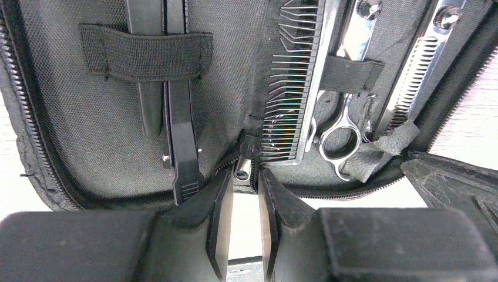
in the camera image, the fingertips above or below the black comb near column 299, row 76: below
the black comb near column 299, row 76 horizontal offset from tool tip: right: 2.6 centimetres
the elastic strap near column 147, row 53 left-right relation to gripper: left
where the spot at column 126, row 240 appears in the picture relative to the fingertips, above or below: below
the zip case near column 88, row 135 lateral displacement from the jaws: left: 6.2 centimetres
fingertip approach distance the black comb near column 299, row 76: 1.3 centimetres
